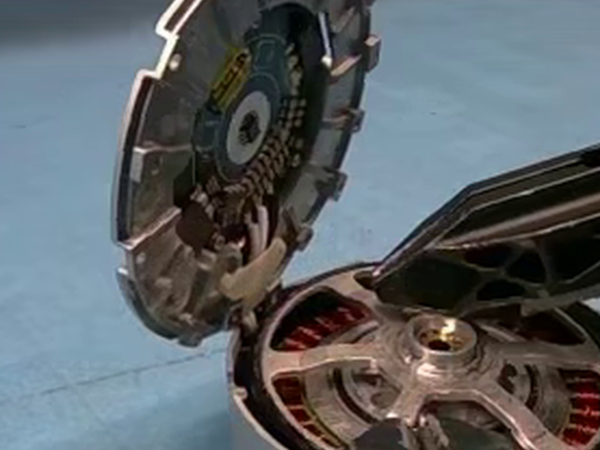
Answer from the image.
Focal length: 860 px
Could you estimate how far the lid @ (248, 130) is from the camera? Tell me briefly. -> Around 16.4 centimetres.
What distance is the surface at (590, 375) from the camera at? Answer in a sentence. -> It's about 17.6 centimetres away.
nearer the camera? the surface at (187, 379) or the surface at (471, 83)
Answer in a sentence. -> The surface at (187, 379) is the nearer one.
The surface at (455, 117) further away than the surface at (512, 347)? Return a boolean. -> True
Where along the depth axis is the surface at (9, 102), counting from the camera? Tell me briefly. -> Looks like 39.5 centimetres.
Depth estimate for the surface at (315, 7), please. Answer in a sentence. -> I'd say 16.4 centimetres.
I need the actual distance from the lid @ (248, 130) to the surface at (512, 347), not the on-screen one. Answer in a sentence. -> That's roughly 7.2 centimetres.
